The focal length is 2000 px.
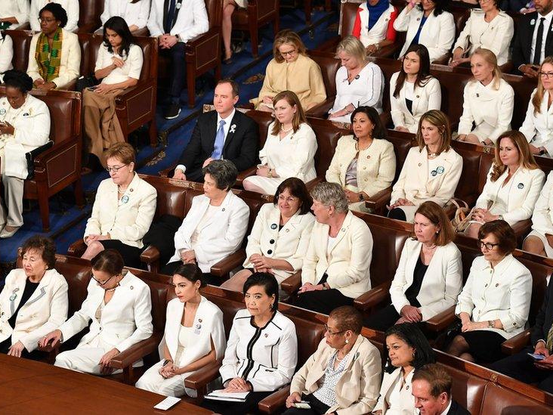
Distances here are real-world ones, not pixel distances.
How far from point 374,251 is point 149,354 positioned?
1328mm

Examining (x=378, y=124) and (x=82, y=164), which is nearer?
(x=378, y=124)

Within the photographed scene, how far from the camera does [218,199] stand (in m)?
11.1

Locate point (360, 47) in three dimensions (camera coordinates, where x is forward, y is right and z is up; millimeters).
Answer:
(13150, 555, 1055)

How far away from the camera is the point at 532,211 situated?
10889 millimetres

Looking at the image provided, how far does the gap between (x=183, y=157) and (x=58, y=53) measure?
97.2 inches

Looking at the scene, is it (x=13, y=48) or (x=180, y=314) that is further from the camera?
(x=13, y=48)

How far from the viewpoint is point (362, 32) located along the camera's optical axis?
14767 mm

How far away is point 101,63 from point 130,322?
491 centimetres

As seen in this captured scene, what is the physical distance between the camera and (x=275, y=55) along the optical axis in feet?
45.1

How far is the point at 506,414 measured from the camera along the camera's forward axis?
25.7 feet

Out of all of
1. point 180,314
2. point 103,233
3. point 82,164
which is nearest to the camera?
point 180,314

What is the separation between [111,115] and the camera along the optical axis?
1383 cm

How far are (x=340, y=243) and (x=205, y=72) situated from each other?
229 inches

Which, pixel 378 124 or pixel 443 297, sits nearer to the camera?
pixel 443 297

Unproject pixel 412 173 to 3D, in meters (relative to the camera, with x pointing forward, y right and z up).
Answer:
(11.54, 0.78, 0.20)

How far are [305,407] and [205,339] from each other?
2.91ft

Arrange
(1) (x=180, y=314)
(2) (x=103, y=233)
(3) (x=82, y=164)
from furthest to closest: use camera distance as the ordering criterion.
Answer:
(3) (x=82, y=164) > (2) (x=103, y=233) > (1) (x=180, y=314)

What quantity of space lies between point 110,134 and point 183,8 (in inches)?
70.4

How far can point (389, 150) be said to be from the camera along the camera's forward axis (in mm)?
11766

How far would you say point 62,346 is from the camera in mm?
10249

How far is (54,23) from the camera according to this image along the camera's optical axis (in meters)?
14.7

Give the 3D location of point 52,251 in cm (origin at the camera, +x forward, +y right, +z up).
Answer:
(1026, -115, -22)
